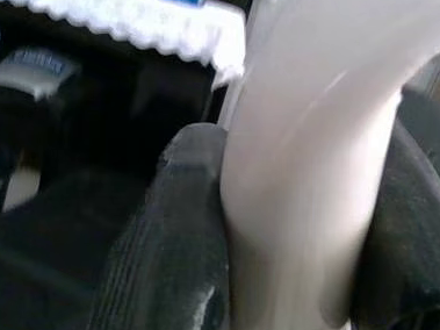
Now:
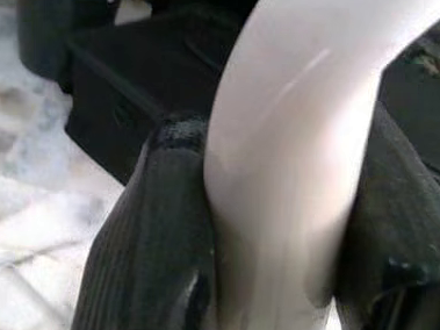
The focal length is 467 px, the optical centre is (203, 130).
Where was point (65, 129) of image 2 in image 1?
out of view
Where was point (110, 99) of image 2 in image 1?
[21, 285]
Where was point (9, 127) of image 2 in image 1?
out of view
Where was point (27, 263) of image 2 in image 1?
out of view
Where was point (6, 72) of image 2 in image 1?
out of view
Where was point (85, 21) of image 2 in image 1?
out of view
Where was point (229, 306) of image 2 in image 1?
on the gripper
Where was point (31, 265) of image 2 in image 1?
out of view
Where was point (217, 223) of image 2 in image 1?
on the gripper
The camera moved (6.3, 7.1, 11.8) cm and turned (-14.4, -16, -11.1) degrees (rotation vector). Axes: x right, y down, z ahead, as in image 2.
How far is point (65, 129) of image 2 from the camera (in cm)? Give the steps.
In image 1: out of view, so can't triangulate
Estimated depth ≈ 104.6 cm
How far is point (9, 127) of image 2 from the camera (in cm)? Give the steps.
In image 1: out of view, so can't triangulate
Estimated depth ≈ 101.0 cm
